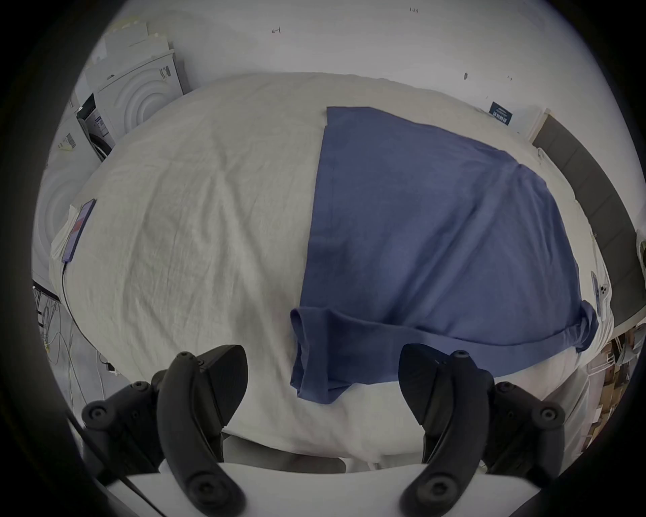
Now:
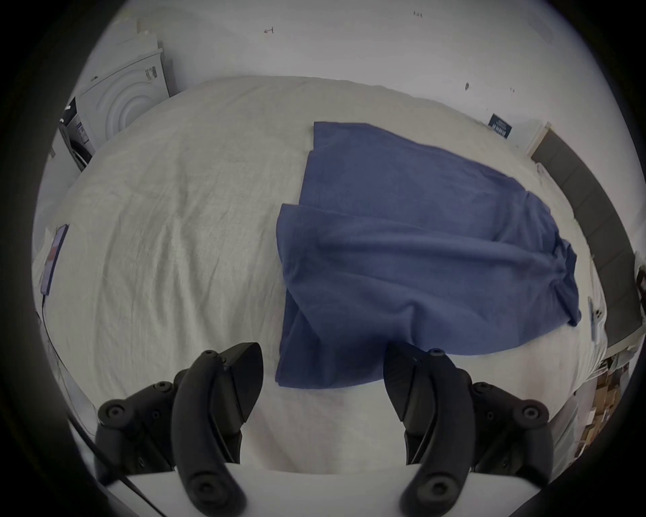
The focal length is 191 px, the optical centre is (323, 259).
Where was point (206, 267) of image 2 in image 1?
[248, 200]
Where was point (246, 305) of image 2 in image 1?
[281, 222]
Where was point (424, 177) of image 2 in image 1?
[419, 146]
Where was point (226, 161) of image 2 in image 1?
[257, 135]
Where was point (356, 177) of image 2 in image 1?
[363, 144]
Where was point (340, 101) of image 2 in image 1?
[347, 91]
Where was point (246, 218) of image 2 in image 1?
[279, 169]
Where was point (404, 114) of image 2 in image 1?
[405, 101]
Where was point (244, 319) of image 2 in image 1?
[280, 231]
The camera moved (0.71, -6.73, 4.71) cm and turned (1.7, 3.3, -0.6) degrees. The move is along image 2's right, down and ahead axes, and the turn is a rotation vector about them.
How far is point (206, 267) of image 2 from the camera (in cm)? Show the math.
Same point in image 1: (248, 200)
Lens distortion: too large to triangulate
Estimated depth ≈ 14.6 cm
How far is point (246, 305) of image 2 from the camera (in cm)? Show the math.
Same point in image 1: (281, 222)
Lens distortion: too large to triangulate
Estimated depth ≈ 13.6 cm
